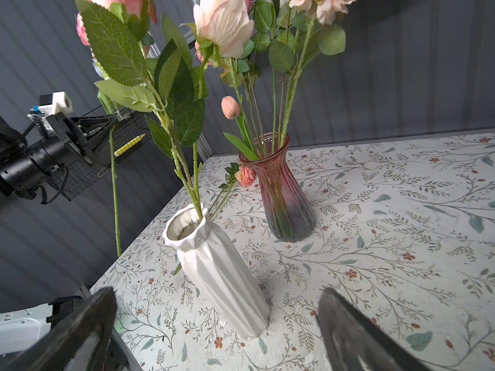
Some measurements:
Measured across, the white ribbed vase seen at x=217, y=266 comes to 0.08 metres.
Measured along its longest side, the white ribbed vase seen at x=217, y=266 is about 0.25 metres.
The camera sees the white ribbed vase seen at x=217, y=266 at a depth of 0.28 metres.
